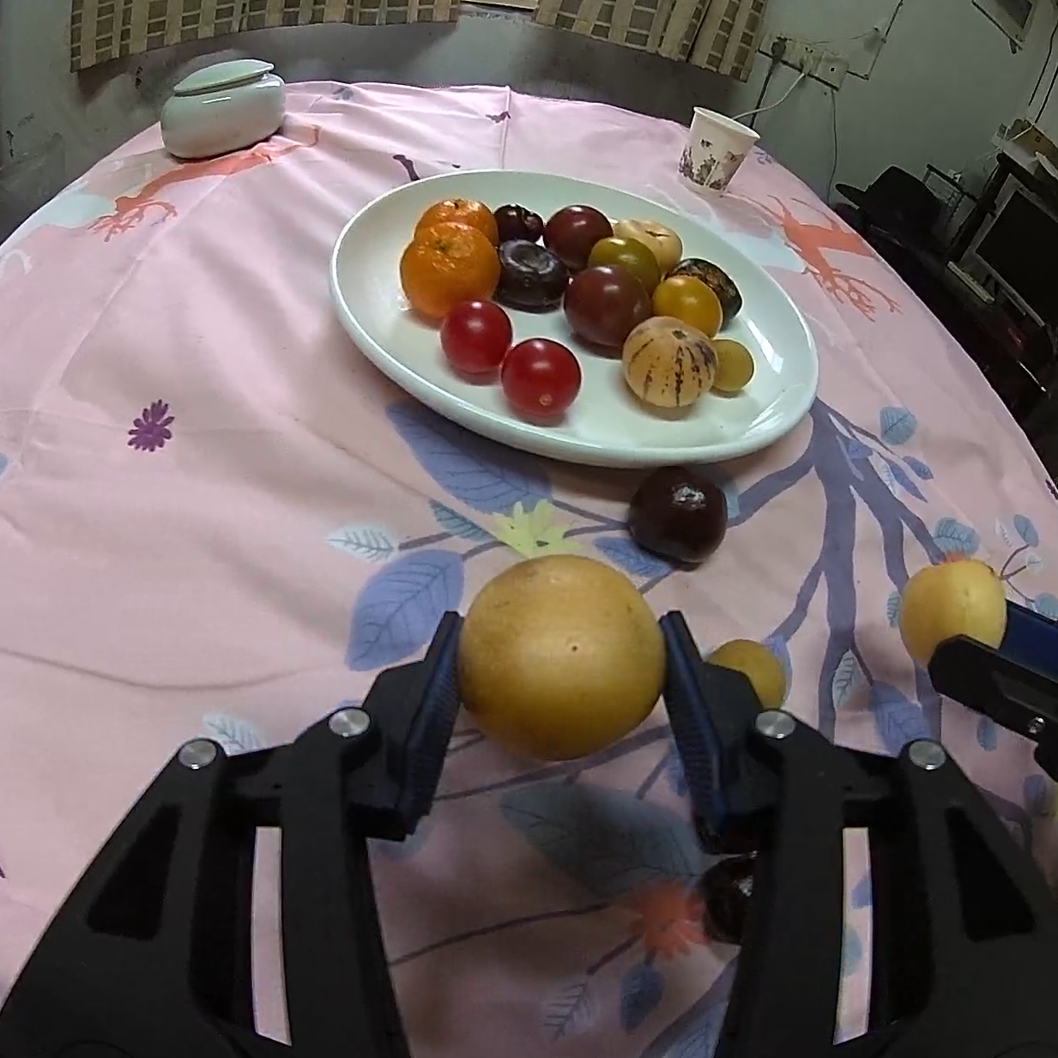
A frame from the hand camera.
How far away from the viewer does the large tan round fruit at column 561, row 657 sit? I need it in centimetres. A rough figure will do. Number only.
10
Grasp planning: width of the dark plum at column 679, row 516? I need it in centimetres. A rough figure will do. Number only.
4
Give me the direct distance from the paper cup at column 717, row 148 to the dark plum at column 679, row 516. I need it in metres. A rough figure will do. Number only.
0.43
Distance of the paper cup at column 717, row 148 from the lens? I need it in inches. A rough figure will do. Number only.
17
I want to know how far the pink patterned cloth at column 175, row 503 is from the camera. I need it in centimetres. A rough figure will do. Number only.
16
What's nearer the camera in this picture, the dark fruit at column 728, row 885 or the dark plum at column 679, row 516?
dark fruit
